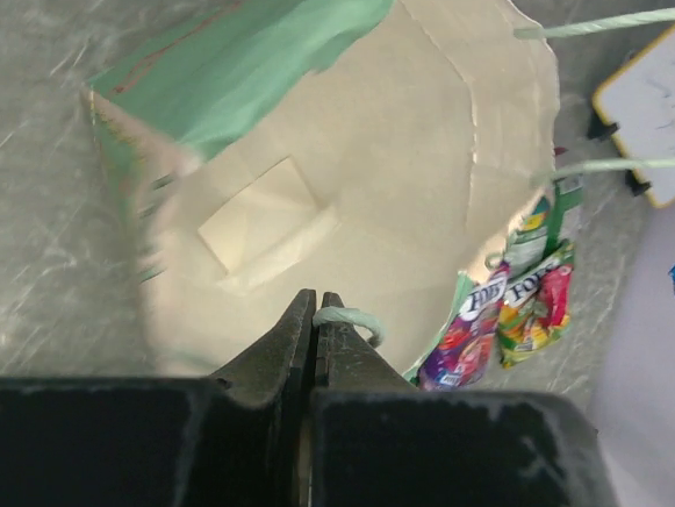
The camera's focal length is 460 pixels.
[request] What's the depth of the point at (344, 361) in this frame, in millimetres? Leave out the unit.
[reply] 87
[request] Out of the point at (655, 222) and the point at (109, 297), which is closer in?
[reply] point at (109, 297)
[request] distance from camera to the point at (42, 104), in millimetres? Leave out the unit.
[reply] 326
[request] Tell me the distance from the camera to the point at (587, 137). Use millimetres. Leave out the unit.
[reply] 657
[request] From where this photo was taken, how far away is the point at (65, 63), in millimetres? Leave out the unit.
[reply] 328
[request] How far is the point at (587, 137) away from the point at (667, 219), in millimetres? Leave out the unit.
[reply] 306
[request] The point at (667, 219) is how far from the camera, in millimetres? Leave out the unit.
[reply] 818
